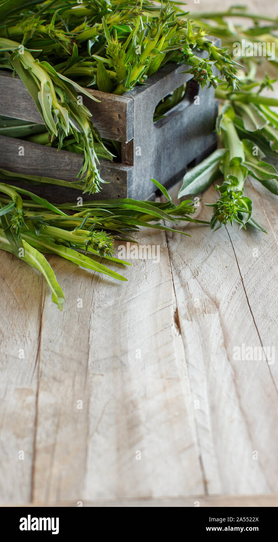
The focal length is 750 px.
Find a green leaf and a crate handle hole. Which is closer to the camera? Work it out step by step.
Green leaf: pixel (70, 255), depth ≈ 79.3 cm
Crate handle hole: pixel (175, 102), depth ≈ 92.0 cm
Depths: 79.3 < 92.0
Closer to the camera: green leaf
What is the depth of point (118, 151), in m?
0.836
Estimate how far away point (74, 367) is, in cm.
69.7
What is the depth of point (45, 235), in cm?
81.2
